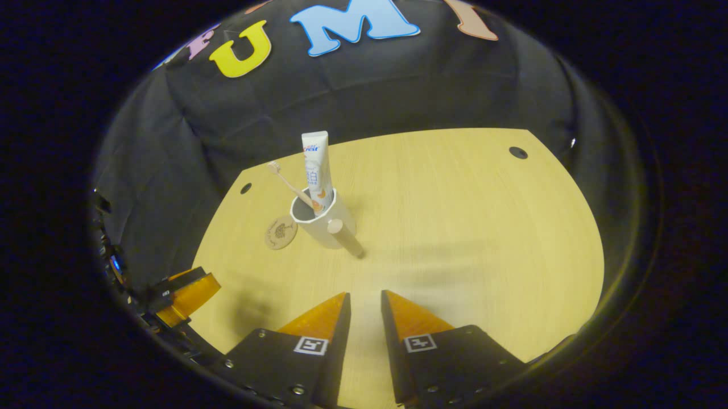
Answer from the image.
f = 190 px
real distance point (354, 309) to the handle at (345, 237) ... 13.2 centimeters.
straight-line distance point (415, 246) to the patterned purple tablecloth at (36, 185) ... Patterned purple tablecloth not found.
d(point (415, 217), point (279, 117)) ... 63.6 centimeters.
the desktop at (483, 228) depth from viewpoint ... 25.7 centimeters.
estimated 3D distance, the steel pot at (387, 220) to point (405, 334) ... Steel pot not found.
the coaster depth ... 38.3 centimeters.
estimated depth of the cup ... 26.1 centimeters.
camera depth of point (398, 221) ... 32.0 centimeters.
